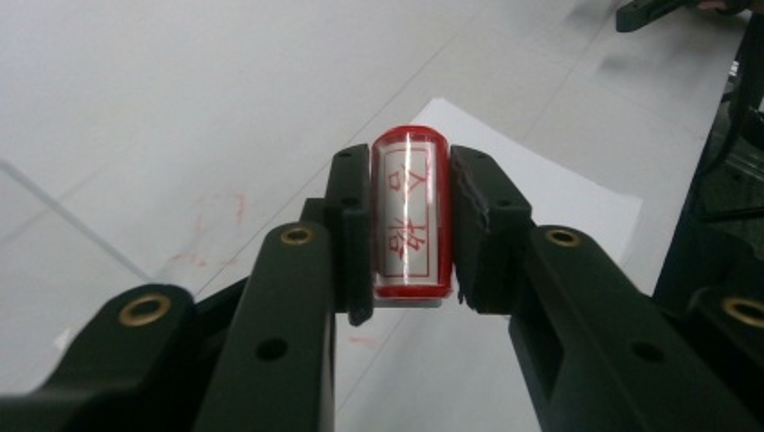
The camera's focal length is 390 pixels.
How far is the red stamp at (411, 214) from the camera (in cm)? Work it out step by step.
True size ≈ 4.7 cm
Edges: (411, 126), (411, 299)
Apparent size = 299 - 126 = 173 px
Depth = focal length · true size / apparent size = 390 · 4.7 / 173 = 10.6 cm
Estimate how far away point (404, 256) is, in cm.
10.2
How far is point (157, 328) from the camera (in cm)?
5.7
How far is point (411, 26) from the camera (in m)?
0.316
